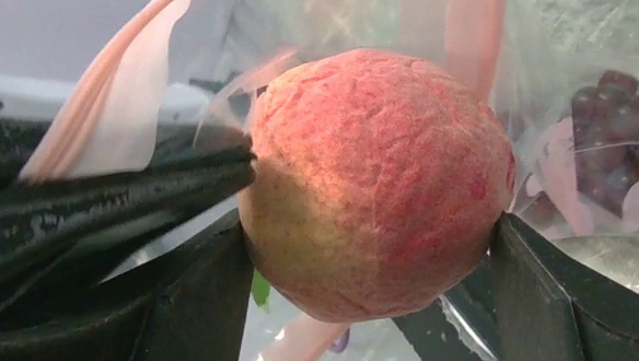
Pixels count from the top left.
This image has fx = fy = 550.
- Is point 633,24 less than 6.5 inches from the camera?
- No
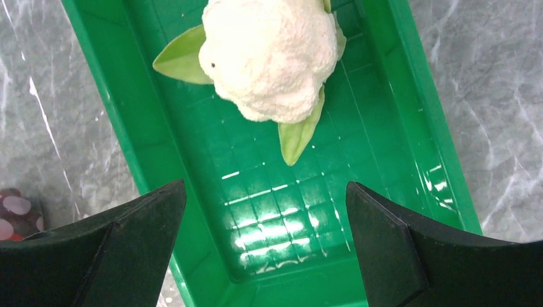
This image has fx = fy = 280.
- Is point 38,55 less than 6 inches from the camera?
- No
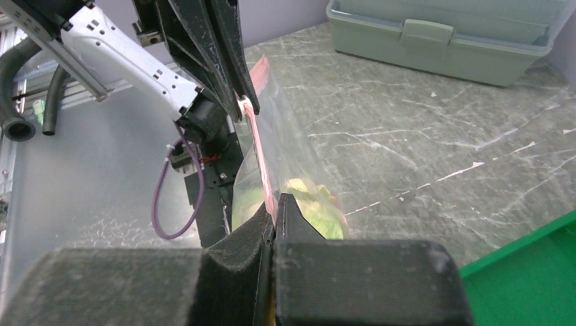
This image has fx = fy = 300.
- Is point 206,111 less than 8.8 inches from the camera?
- No
